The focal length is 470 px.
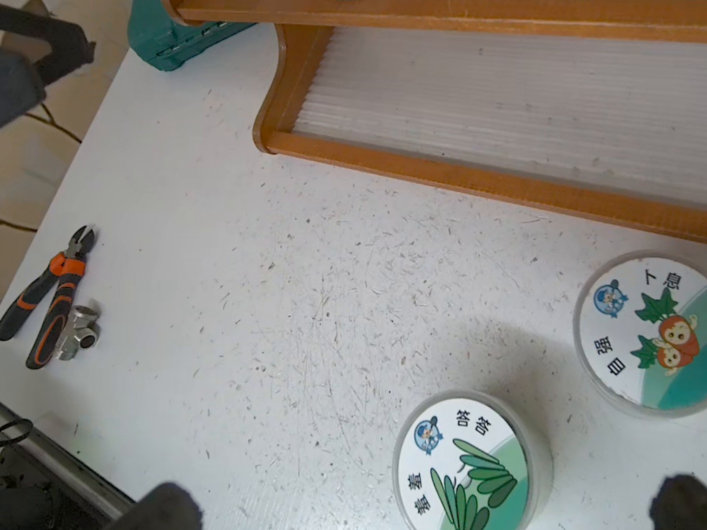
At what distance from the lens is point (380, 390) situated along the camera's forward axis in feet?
1.284

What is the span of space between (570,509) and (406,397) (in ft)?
0.447

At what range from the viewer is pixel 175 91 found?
641 millimetres

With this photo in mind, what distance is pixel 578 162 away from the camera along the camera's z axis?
1.180 ft

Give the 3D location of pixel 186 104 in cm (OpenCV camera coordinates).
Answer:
(-20.7, -19.2, 62.3)

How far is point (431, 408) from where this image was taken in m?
0.279

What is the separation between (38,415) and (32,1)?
492mm

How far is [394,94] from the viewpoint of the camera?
47.0 centimetres

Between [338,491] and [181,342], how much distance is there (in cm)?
22.4

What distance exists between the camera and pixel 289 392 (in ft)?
1.419

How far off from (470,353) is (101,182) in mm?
535

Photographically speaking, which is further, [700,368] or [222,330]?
[222,330]

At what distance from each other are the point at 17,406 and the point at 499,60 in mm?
636

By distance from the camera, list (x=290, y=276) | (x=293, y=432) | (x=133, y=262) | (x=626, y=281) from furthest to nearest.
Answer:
(x=133, y=262), (x=290, y=276), (x=293, y=432), (x=626, y=281)

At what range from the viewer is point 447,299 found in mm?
383

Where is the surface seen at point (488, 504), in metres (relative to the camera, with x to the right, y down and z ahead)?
(0.074, 0.119, 0.250)

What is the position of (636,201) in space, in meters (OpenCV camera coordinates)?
(0.212, -0.045, 0.326)

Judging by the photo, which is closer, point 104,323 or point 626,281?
point 626,281

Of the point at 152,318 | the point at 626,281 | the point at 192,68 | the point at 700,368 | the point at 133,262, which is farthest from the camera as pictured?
the point at 192,68

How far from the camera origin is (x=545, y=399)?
1.073 ft

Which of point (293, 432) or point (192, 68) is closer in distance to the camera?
point (293, 432)

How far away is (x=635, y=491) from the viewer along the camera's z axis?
287 millimetres

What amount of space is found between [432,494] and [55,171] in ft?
2.336
